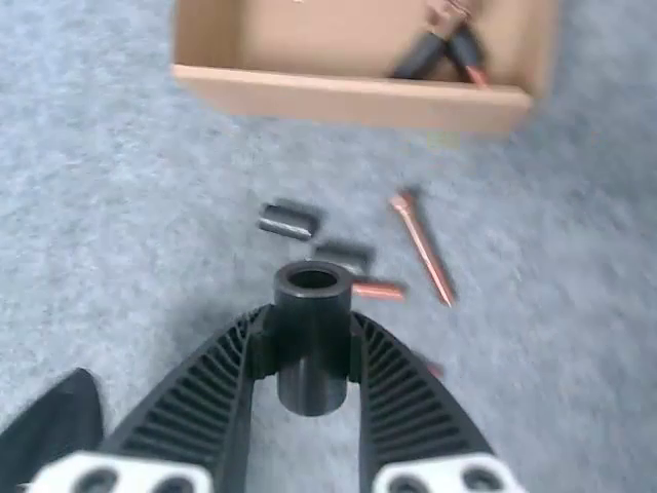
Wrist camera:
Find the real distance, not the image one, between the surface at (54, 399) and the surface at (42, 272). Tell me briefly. The distance from the surface at (54, 399) to the surface at (42, 272) is 129 mm.
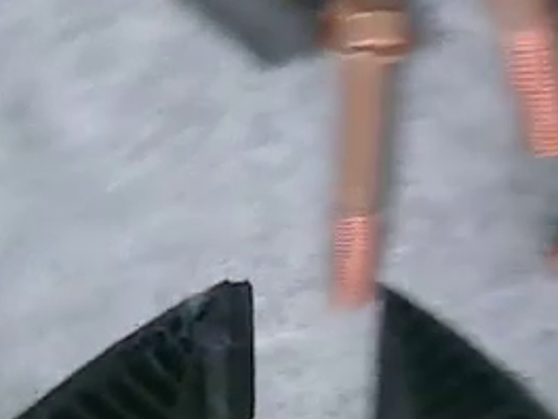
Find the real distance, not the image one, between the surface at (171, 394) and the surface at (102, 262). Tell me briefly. The distance from the surface at (171, 394) to the surface at (102, 262) is 113 mm.
